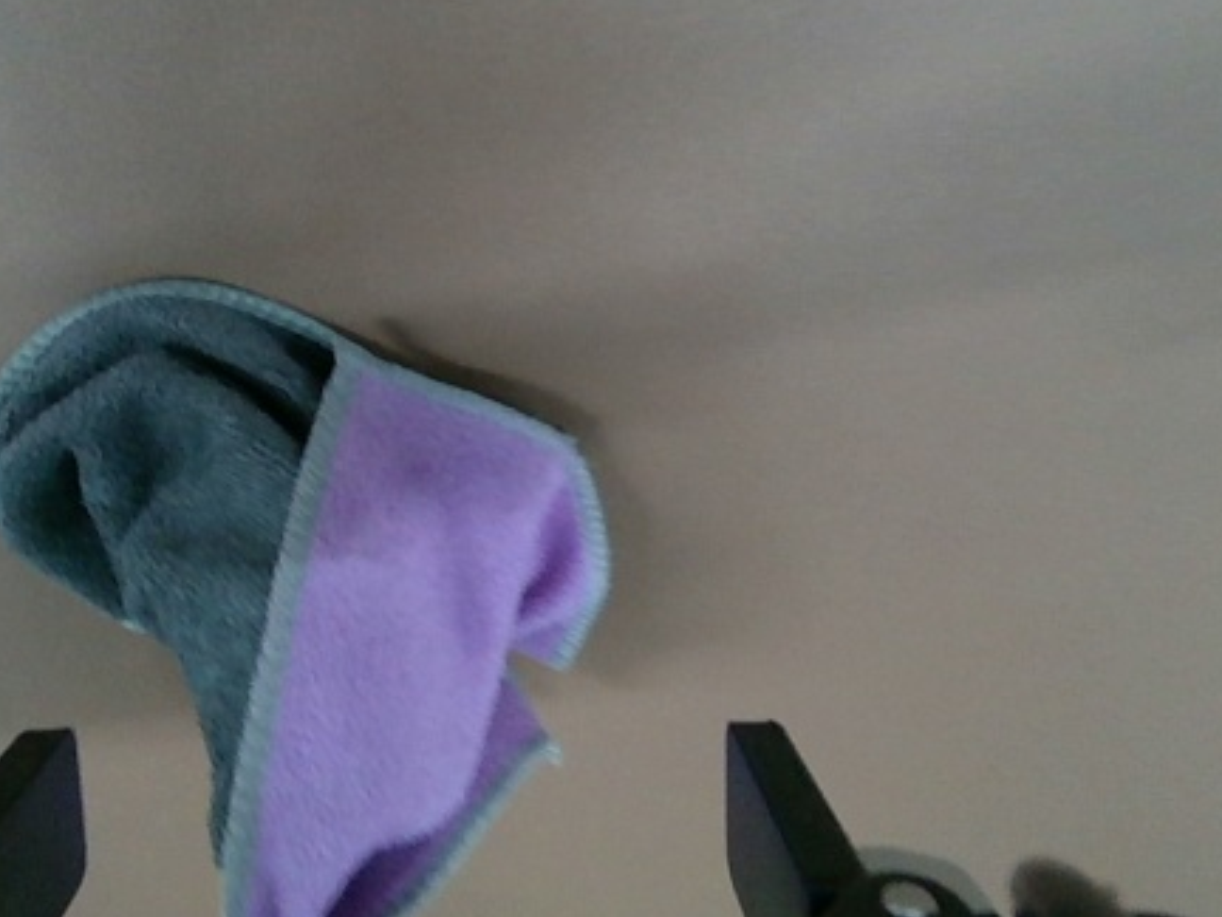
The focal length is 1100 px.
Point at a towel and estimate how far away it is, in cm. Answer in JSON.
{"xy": [343, 530], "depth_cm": 24.7}
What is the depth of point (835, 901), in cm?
10.8
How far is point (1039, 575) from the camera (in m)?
0.285
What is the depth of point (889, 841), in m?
0.335
